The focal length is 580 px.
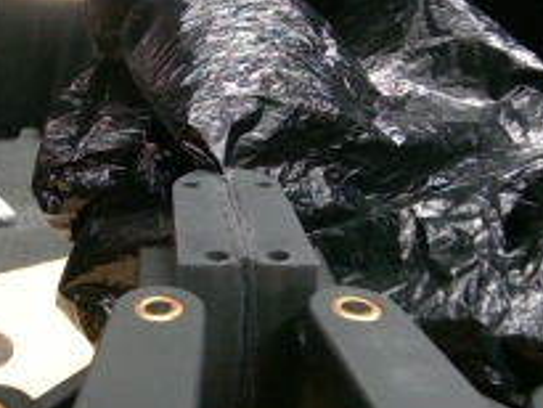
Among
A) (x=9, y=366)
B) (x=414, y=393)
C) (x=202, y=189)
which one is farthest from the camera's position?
(x=9, y=366)

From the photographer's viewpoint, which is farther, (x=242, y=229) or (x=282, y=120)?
(x=282, y=120)

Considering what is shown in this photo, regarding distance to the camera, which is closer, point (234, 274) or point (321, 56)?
point (234, 274)

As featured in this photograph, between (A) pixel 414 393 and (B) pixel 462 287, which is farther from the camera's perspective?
(B) pixel 462 287

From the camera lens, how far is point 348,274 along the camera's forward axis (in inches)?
4.71

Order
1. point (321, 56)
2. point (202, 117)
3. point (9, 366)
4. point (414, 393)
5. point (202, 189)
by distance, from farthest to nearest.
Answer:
1. point (9, 366)
2. point (321, 56)
3. point (202, 117)
4. point (202, 189)
5. point (414, 393)

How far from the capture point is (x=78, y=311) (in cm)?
13.6

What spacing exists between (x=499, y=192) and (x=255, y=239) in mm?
78

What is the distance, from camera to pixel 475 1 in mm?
1124

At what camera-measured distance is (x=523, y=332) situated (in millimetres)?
115

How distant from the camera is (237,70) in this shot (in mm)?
139

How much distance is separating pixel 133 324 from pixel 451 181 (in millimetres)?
99

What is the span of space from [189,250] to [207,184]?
2.8 cm

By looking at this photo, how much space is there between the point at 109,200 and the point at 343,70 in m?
0.071

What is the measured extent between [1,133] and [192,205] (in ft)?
7.514

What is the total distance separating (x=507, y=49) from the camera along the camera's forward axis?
17.8 centimetres

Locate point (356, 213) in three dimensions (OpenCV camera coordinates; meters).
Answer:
(0.018, 0.002, 0.132)

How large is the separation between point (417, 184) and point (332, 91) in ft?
0.098

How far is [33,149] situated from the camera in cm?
214.4

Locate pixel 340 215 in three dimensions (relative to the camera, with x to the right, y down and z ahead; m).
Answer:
(0.014, 0.003, 0.131)

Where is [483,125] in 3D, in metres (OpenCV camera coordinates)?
(0.054, -0.021, 0.163)

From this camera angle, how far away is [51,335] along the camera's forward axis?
19.35 inches

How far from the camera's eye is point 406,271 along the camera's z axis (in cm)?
12.3
